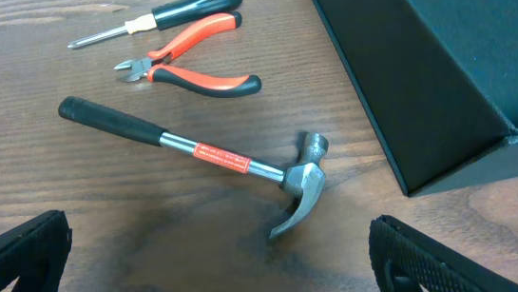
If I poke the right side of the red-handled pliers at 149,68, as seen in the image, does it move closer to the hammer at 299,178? no
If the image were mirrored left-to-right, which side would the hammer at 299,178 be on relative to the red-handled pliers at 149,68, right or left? left
